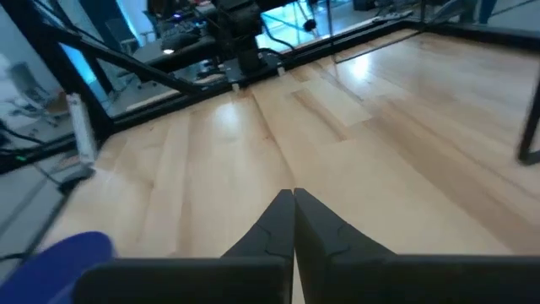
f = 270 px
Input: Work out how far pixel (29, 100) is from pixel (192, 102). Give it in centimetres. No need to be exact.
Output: About 375 centimetres, straight-line.
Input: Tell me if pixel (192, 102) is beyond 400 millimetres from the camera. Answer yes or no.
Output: yes
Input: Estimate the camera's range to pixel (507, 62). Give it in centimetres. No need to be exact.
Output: About 39 centimetres from the camera.
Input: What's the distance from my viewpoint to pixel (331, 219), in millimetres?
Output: It's about 79 millimetres away.
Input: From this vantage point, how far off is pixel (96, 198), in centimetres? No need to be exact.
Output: Roughly 41 centimetres.
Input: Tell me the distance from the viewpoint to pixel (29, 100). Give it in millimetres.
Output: The depth is 3219 millimetres.
